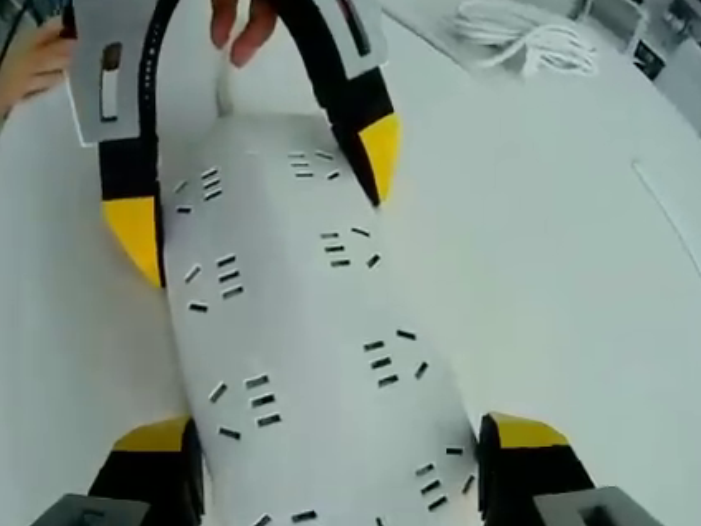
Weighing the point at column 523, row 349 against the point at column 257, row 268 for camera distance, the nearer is the point at column 257, row 268.
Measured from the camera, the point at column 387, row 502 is 88 millimeters away.
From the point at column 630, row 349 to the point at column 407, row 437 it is 168 millimeters.
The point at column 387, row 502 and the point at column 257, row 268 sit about 90 millimeters from each other.
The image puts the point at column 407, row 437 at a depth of 100 millimeters.
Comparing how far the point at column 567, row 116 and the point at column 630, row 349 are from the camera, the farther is the point at column 567, row 116.
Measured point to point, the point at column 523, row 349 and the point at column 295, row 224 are 121 millimeters apart.
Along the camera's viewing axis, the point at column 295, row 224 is 131 millimeters out.
